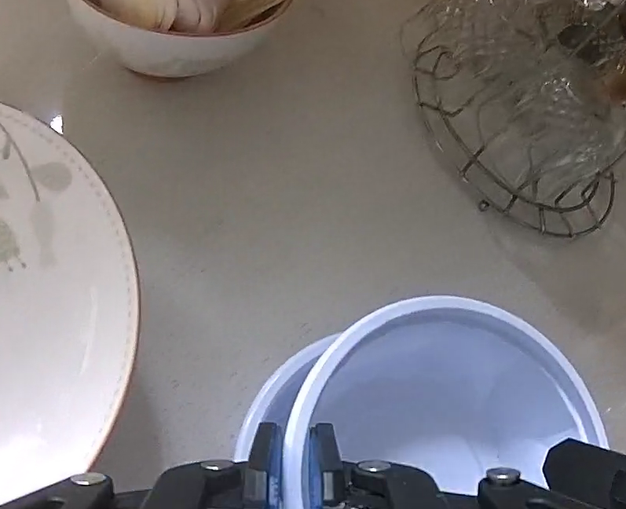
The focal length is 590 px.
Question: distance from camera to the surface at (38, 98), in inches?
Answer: 10.8 inches

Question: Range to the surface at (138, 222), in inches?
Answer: 10.3 inches

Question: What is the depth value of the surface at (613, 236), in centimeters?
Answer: 37.2 centimeters

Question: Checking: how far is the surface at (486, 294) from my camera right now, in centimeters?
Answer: 31.0 centimeters

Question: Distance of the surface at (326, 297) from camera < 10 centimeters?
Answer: Nope

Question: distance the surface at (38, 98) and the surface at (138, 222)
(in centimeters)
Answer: 9.0 centimeters

